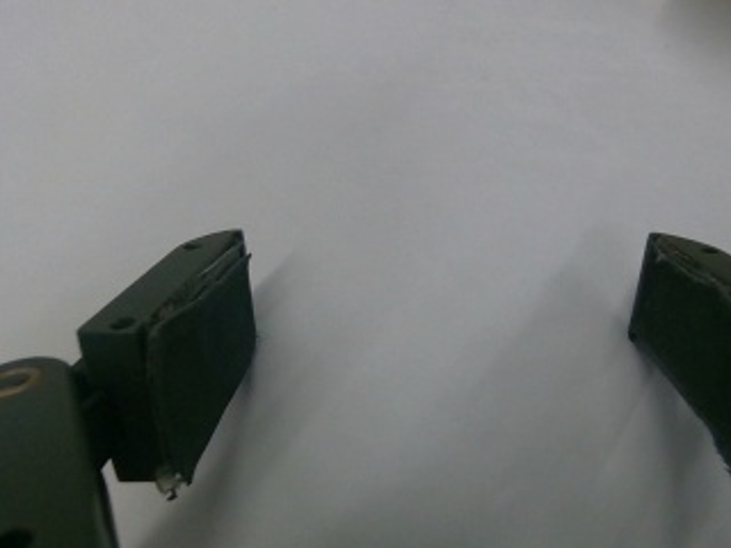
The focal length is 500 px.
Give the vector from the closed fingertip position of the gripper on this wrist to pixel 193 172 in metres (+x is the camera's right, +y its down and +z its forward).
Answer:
(-0.062, -0.027, 0.016)

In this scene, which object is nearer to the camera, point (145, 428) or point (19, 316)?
point (145, 428)

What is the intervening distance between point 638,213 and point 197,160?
107 mm

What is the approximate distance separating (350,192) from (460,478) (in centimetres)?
6.8

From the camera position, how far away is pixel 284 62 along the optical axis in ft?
0.459

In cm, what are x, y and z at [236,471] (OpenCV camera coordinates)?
(-2.4, 3.7, 9.5)

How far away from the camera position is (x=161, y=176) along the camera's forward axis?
12.6 cm

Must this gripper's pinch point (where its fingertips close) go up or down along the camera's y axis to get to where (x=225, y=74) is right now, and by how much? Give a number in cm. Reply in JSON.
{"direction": "up", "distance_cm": 5.7}

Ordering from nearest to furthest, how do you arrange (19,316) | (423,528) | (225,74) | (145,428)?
1. (145,428)
2. (423,528)
3. (19,316)
4. (225,74)

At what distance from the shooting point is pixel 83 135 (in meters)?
0.133

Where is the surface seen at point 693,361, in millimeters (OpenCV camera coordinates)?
(50, 13, 71)

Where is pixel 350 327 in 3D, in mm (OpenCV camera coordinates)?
(-3, 11, 106)

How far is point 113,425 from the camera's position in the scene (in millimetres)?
66

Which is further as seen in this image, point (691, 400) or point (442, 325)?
point (442, 325)

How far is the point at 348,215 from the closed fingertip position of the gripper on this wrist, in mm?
30

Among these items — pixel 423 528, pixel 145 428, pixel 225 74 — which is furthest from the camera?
pixel 225 74

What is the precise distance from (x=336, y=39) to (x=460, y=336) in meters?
0.094

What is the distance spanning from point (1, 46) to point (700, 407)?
0.623 ft

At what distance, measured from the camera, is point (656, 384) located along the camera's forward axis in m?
0.095

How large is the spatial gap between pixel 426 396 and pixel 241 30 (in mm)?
116

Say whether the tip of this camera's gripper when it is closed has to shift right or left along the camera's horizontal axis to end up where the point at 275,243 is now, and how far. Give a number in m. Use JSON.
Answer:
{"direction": "left", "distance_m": 0.040}

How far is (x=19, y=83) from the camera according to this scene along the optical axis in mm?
142

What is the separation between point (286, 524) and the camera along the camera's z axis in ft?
0.295

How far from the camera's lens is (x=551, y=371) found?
0.099 meters

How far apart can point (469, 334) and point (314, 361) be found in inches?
1.29

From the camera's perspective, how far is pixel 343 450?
9.5 cm

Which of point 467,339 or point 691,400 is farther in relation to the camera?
point 467,339
